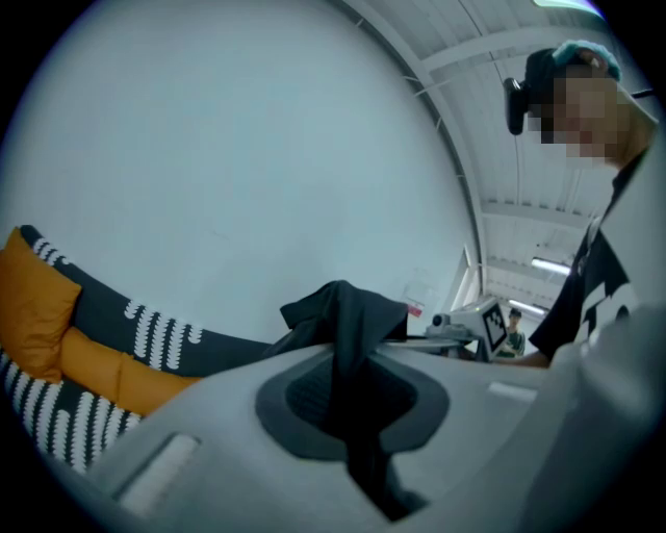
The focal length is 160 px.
Seen from the camera, which is farther off, point [423, 271] or point [351, 131]?
1) point [351, 131]
2) point [423, 271]
2) point [423, 271]
From the camera's viewpoint, is point [278, 153] closer in than point [355, 155]?
1) No
2) Yes
2) Yes
How far is point [355, 155] located from point [350, 135]?
1) 0.105 m
2) 0.214 m
3) 0.026 m
4) 0.052 m
1) 0.105 m
How far into the scene is point [350, 135], counting from the camera?
1) 1.096 m
2) 0.644 m
2) 0.644 m
Assess if point [395, 258] is at a larger distance from the camera than point [313, 273].
1) Yes
2) No
1) Yes
What is the Euclidean distance between point [278, 153] and point [313, 273]?
1) 1.080 m
2) 4.691 m
3) 0.518 m
4) 2.251 m
3) 0.518 m
